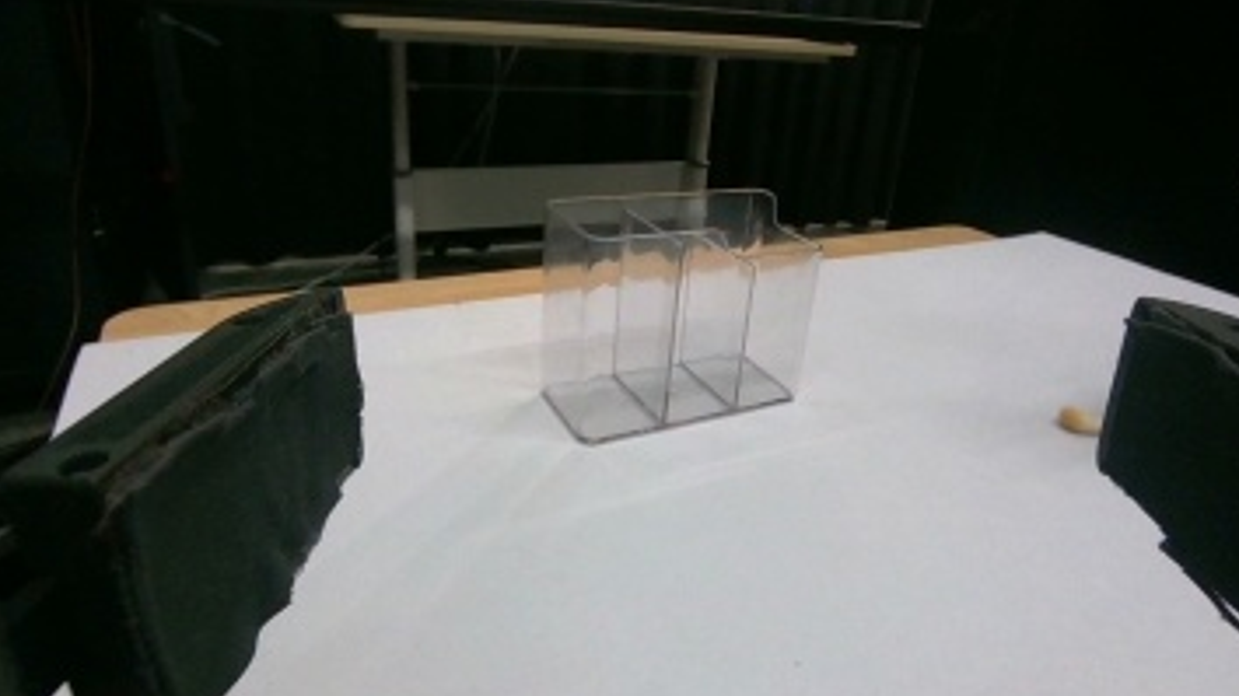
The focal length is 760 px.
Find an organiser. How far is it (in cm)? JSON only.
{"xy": [680, 281], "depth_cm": 34.1}
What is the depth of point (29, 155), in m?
1.206
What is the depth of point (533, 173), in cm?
184.8
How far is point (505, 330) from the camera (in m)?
0.464
